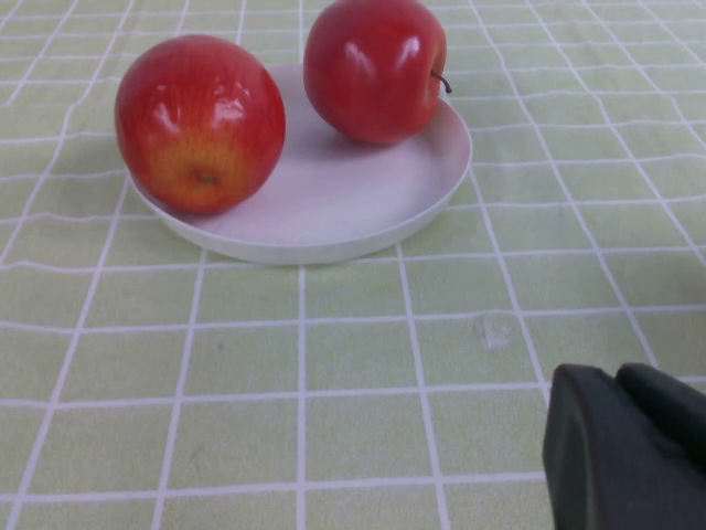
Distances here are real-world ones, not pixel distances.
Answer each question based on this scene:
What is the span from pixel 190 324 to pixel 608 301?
0.623ft

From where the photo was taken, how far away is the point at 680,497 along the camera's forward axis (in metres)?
0.07

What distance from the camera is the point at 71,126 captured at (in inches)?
16.74

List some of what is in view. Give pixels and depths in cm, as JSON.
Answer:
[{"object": "white plate", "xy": [332, 211], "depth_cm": 35.4}]

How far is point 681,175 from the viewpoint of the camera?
0.38m

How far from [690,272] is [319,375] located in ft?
0.61

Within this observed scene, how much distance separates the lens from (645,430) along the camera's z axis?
0.09 meters

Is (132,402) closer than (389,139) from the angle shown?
Yes

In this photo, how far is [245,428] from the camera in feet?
0.85

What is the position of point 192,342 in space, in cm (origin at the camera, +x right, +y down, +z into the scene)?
(-6.8, 3.0, 29.1)

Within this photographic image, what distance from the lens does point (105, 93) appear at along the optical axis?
0.46 m

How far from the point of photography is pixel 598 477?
0.07m

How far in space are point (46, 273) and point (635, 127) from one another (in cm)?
35.1

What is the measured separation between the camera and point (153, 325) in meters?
0.30

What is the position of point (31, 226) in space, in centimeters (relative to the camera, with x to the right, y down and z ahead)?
(-16.5, -2.5, 35.0)

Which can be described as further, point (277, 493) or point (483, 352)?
point (483, 352)

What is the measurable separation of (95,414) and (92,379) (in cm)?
1.9

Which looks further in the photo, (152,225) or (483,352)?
(152,225)
